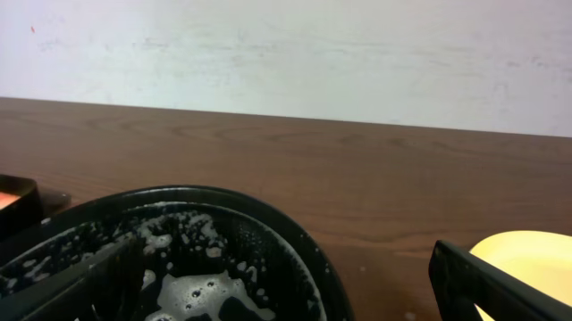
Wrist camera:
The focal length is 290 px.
depth to the spot at pixel (124, 69) ... 62.6 cm
the spot at pixel (16, 93) z-depth ... 71.7 cm
distance the spot at pixel (510, 298) to the spot at pixel (16, 93) ... 98.8 cm
the spot at pixel (569, 206) or the spot at pixel (55, 174) farther away ... the spot at pixel (55, 174)
nearer item, the spot at pixel (88, 193) vs the spot at pixel (510, 298) ... the spot at pixel (510, 298)
the spot at pixel (292, 67) camera distance ... 55.6 cm
